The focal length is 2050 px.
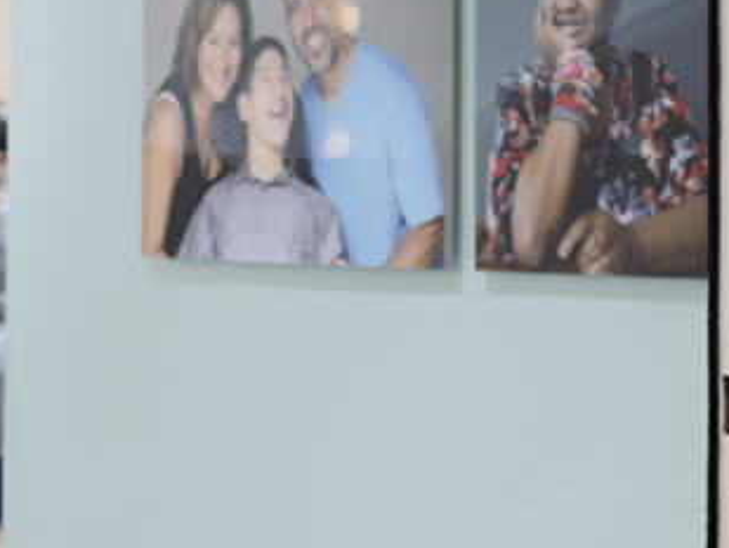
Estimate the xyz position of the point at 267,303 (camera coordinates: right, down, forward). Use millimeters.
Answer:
(-170, 52, 3602)

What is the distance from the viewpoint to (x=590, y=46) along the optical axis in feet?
10.1

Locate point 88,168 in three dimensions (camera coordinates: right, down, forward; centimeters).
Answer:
(-52, -20, 388)

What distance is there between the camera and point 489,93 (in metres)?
3.23

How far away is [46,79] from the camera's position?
395cm

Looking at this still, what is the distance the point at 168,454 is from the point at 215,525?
0.17 meters

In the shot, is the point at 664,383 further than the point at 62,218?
No

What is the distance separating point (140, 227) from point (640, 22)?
1.16 meters

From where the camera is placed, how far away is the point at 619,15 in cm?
305

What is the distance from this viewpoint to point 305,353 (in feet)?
11.7

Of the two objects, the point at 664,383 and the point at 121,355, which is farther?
the point at 121,355

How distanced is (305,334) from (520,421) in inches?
18.7

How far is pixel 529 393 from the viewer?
324 cm

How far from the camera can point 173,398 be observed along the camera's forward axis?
3.77 meters

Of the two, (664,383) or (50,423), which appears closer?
(664,383)

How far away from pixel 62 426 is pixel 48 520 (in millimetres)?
192

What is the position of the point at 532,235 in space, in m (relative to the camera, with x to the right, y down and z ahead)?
(0.26, -0.06, 3.18)

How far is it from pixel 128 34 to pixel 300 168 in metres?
0.53

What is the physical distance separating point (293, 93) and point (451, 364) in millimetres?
540

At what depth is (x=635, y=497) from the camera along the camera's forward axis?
10.2ft

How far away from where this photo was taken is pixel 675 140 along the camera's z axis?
298 cm
